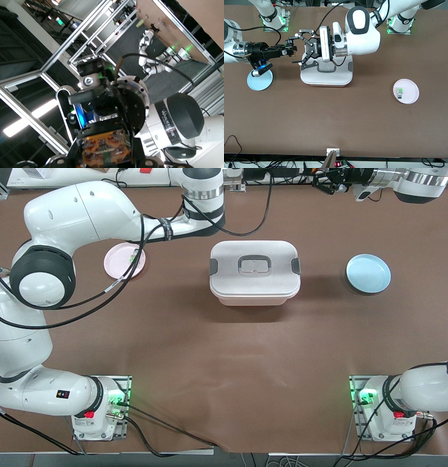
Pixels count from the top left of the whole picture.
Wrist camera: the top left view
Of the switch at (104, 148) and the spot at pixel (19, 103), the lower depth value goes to the switch at (104, 148).
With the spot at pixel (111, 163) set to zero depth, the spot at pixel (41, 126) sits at 38 inches.
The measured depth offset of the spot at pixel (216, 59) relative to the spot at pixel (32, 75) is 21 inches.
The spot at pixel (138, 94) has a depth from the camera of 11 inches.
